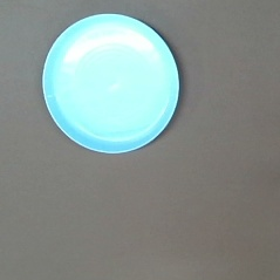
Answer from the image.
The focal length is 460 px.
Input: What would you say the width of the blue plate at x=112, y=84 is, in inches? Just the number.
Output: 7.4
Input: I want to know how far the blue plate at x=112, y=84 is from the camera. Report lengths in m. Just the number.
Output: 0.624
